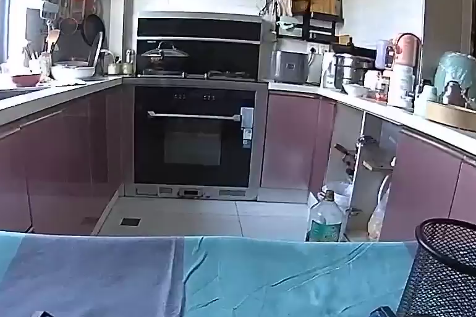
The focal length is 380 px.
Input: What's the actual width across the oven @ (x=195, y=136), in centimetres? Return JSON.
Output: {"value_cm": 84.4}
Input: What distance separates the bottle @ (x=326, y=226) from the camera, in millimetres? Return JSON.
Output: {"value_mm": 1801}
